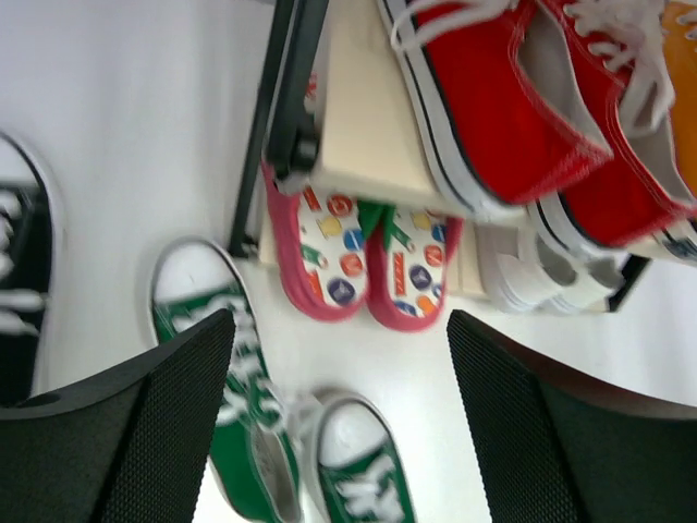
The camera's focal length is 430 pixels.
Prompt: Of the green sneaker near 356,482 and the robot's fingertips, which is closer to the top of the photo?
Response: The robot's fingertips

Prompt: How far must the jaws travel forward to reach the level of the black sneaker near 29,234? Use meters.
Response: Roughly 0.150 meters

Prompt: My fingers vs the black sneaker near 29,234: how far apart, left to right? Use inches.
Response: 9.7 inches to the left

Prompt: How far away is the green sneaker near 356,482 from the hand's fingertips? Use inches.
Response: Roughly 11.1 inches

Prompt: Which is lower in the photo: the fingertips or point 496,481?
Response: Point 496,481

